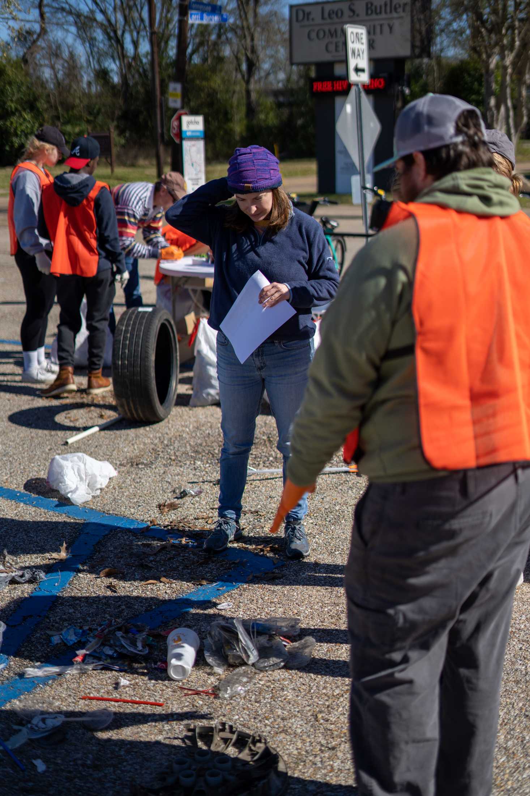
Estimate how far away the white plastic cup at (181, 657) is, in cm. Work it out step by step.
Opposite edges: (182, 627), (182, 680)
True size ~ 20.5 cm
Size in the image = 680 - 627 = 53 px
Focal length ~ 810 px
Depth = focal length * true size / size in the image = 810 * 20.5 / 53 = 313.3 cm
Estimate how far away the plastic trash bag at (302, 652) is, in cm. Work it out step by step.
Opposite edges: (303, 638), (302, 667)
True size ~ 11.7 cm
Size in the image = sqrt((303 - 302)**2 + (667 - 638)**2) = 29 px
Depth = focal length * true size / size in the image = 810 * 11.7 / 29 = 326.8 cm
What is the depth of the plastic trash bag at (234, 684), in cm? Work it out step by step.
Opposite edges: (219, 696), (255, 669)
True size ~ 17.1 cm
Size in the image = sqrt((255 - 219)**2 + (696 - 669)**2) = 45 px
Depth = focal length * true size / size in the image = 810 * 17.1 / 45 = 307.8 cm
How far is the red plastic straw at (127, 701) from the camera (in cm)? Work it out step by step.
Opposite edges: (81, 696), (164, 704)
True size ~ 30.3 cm
Size in the image = sqrt((164 - 81)**2 + (704 - 696)**2) = 83 px
Depth = focal length * true size / size in the image = 810 * 30.3 / 83 = 295.7 cm
